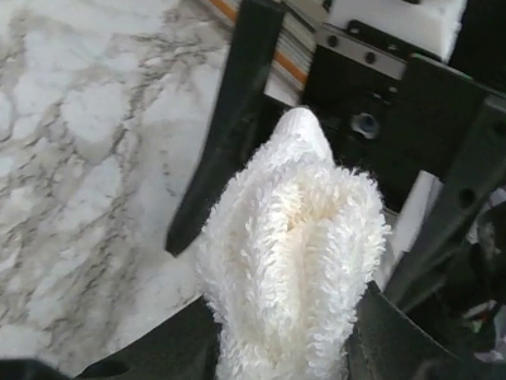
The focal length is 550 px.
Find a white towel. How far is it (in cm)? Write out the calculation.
Position in the image: (296, 229)
Opposite edges: (204, 288), (354, 316)
Span in the image = sqrt((354 - 204)**2 + (316 - 288)**2) = 153 px
Real span ~ 2.9 cm
Depth = focal length * real span / span in the image = 550 * 2.9 / 153 = 10.4 cm
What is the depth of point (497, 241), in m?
0.520
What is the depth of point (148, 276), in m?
0.391
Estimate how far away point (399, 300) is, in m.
0.236
